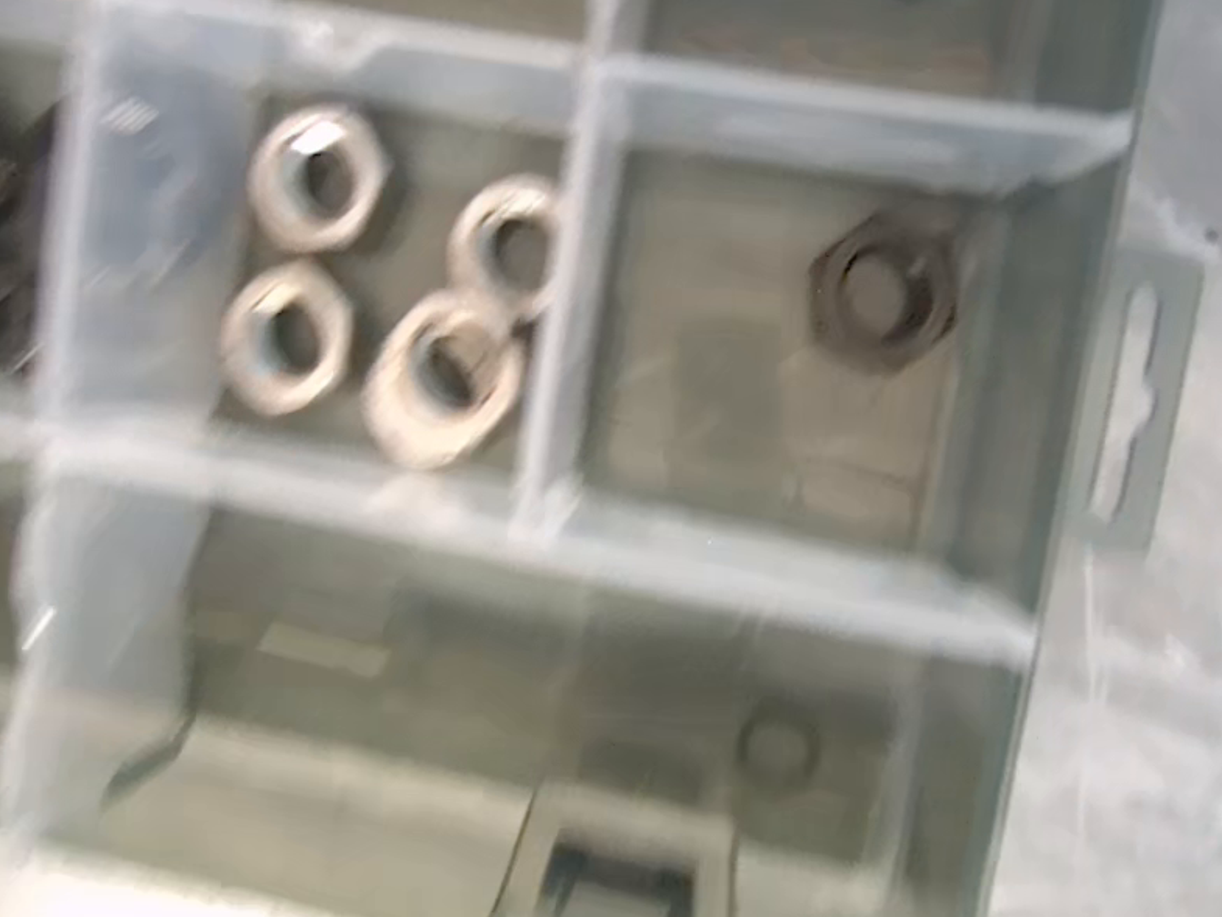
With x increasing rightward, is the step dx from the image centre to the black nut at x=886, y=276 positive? Yes
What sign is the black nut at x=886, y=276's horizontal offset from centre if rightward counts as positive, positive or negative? Positive
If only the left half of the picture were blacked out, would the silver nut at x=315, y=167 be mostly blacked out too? Yes
